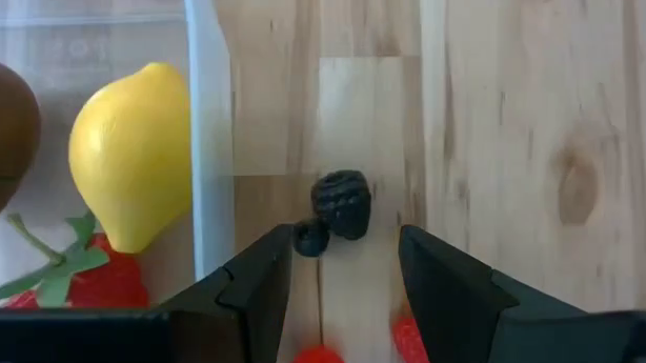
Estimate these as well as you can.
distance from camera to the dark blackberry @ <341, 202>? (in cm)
~12.1 centimeters

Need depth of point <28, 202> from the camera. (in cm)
~13.9 centimeters

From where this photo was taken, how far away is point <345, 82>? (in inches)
~5.6 inches

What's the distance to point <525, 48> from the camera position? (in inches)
~5.7 inches

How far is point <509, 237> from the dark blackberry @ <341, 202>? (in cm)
~7.6 centimeters

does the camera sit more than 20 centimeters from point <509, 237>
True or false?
false

